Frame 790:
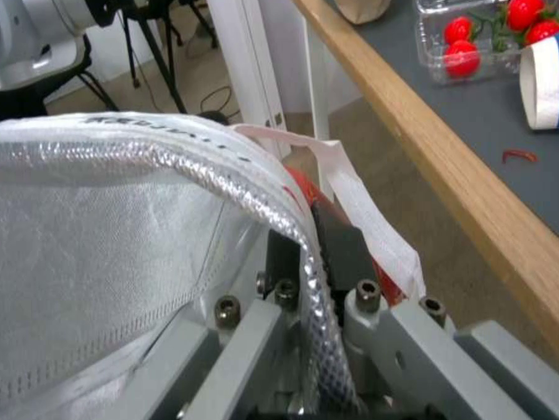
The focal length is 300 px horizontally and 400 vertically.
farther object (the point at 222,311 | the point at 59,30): the point at 59,30
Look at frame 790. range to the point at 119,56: 249.5 centimetres
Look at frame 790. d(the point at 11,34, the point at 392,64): 41.3 centimetres
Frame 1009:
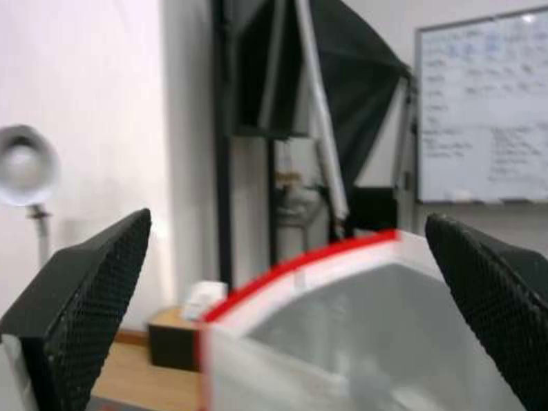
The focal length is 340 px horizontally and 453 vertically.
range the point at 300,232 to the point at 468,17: 154.7 centimetres
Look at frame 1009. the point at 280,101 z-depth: 111.8 centimetres
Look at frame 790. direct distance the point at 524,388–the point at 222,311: 7.6 centimetres
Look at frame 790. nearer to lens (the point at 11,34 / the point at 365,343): the point at 365,343
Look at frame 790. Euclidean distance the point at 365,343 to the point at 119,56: 293.6 centimetres
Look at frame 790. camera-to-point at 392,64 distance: 36.5 centimetres
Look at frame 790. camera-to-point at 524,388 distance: 6.5 centimetres
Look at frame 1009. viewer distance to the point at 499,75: 210.5 centimetres
